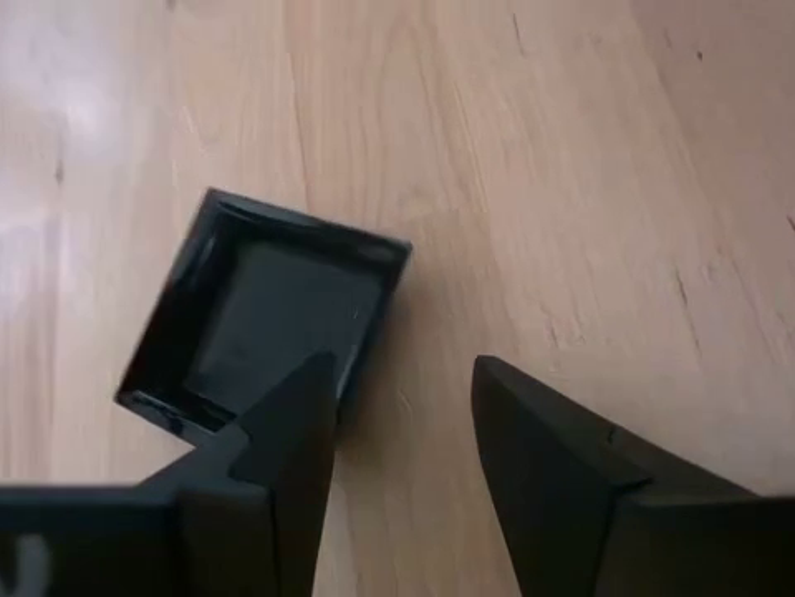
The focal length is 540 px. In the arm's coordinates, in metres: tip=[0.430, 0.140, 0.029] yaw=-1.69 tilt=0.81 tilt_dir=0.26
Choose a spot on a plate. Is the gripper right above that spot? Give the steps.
Plate: pixel (356, 359)
Going straight down, the gripper lands at: (431, 410)
Error right in the picture ~ -0.013 m
Error up in the picture ~ 0.010 m
Picture right, in the arm's axes = (cos(yaw), sin(yaw)) = (cos(-1.69), sin(-1.69)) = (-0.119, -0.993)
Picture up, in the arm's axes = (-sin(yaw), cos(yaw)) = (0.993, -0.119)
Move = error right * picture right + error up * picture up = -0.013 * (-0.119, -0.993) + 0.010 * (0.993, -0.119) = (0.011, 0.012) m
Goal = tip + move = (0.430, 0.140) + (0.011, 0.012) = (0.441, 0.152) m
Distance to move = sqrt(0.011**2 + 0.012**2) = 0.016 m
Lined up (within 0.02 m)? 0.016 < 0.02, so yes
